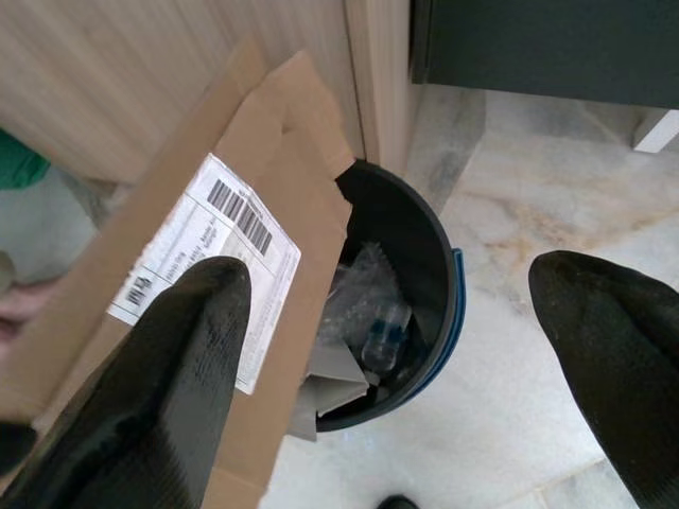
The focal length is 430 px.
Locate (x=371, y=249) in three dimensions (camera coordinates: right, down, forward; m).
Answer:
(0.055, 0.003, 0.632)

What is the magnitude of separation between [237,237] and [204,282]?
15.5cm

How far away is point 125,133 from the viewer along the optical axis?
61.9 cm

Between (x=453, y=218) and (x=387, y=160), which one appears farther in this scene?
(x=453, y=218)

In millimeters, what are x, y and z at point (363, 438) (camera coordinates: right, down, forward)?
(45, 295, 660)

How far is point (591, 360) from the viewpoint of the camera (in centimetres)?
7.9

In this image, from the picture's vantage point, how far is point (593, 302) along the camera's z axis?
0.077 meters

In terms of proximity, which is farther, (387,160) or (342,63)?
(387,160)

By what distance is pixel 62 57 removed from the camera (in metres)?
0.454

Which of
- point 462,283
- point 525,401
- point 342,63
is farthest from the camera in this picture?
point 525,401

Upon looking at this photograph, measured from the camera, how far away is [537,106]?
0.788 metres

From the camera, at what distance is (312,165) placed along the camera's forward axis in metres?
0.309

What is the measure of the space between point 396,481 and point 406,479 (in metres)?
0.016

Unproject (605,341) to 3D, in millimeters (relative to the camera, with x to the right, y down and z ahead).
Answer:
(48, 17, 75)

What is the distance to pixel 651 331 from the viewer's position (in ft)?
0.212

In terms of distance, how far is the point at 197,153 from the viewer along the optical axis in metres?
0.219

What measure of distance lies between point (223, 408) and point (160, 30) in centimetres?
38.6

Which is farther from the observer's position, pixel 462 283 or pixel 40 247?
pixel 40 247

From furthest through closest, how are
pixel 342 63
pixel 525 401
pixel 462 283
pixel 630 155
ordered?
1. pixel 630 155
2. pixel 525 401
3. pixel 462 283
4. pixel 342 63

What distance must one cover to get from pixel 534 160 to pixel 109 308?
757 mm

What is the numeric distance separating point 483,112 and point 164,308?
82.9cm

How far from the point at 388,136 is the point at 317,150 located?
21.0 cm

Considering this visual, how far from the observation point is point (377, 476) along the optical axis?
64.5cm
